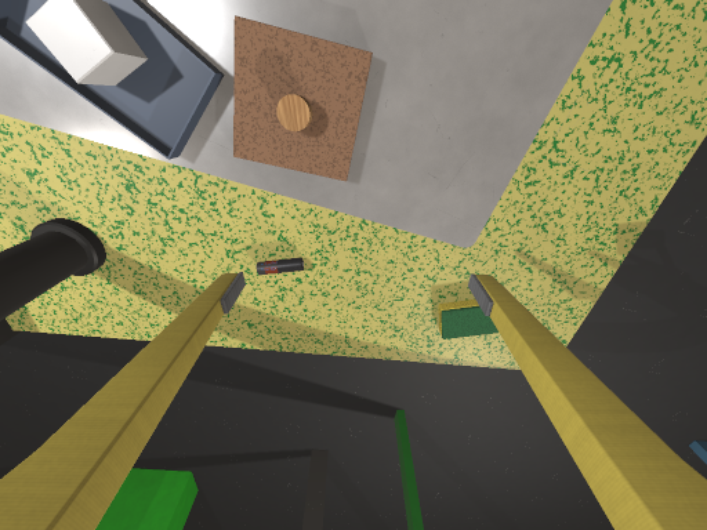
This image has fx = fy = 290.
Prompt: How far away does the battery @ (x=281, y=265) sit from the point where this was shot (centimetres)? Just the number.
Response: 43.8

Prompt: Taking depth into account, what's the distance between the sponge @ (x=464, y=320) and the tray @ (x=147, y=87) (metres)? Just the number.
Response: 0.547

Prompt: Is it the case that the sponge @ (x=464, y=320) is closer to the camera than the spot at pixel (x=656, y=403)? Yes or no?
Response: yes

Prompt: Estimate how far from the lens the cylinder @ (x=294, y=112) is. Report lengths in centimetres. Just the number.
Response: 31.1

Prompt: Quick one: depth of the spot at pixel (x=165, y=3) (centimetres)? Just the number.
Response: 30.1

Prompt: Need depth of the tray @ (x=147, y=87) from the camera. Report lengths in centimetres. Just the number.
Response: 33.6

